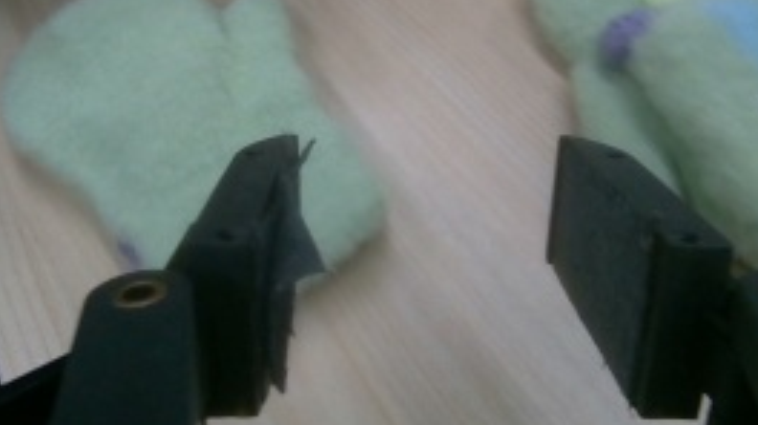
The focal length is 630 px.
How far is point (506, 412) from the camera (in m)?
0.14
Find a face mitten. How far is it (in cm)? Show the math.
Pixel: (156, 78)
Opposite edges: (87, 196), (305, 80)
Apparent size = sqrt((305 - 87)^2 + (196 - 80)^2) = 247 px
Real size ≈ 6.4 cm
Depth = focal length * real size / apparent size = 630 * 6.4 / 247 = 16.3 cm
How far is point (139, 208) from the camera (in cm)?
15.2
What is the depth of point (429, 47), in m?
0.20
